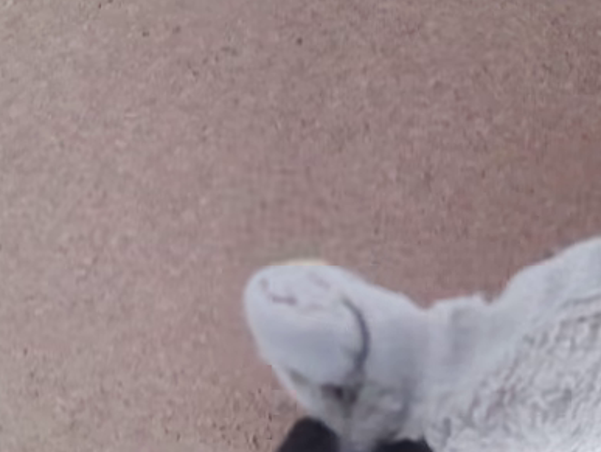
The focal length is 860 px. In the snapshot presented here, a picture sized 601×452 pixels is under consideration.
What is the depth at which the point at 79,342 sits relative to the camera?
18.9 centimetres

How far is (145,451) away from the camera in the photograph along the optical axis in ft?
0.623

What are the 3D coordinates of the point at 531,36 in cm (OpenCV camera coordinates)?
(5.1, -4.3, 18.2)

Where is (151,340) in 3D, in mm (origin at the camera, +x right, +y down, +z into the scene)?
(-34, 25, 188)

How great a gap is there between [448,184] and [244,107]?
1.86 inches

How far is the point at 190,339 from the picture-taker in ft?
0.616

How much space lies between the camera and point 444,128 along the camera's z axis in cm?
18.4

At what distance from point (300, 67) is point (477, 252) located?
0.056m

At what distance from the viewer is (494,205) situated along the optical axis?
0.606ft

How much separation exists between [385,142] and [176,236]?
0.164 feet

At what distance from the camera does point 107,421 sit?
190mm

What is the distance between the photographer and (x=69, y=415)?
19.0cm

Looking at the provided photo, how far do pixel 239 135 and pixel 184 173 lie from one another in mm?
15

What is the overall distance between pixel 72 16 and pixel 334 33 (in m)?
0.060

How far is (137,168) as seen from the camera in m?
0.186

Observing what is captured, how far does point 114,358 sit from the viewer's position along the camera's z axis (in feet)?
0.619

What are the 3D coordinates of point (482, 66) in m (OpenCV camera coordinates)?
(0.040, -0.035, 0.183)
